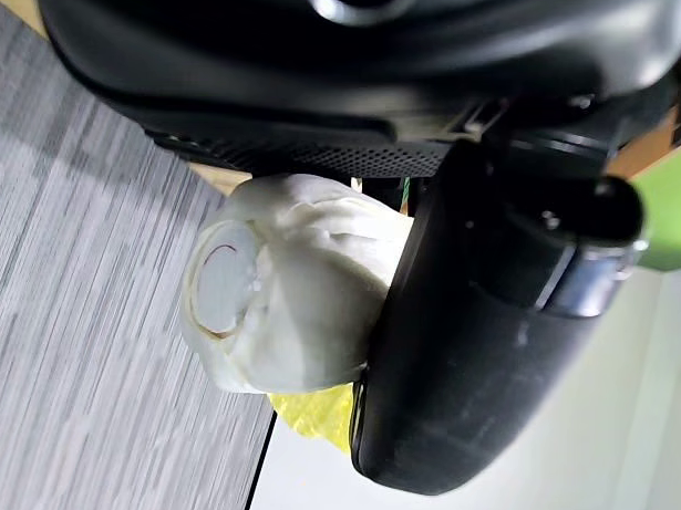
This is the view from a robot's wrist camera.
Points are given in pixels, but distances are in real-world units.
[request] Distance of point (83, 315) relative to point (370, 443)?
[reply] 1100mm
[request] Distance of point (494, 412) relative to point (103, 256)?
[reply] 1113mm
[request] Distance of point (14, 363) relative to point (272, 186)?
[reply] 1028mm
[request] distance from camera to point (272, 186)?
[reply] 91mm
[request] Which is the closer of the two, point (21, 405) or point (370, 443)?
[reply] point (370, 443)
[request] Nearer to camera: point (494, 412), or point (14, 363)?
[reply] point (494, 412)
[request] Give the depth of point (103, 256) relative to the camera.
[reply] 949mm
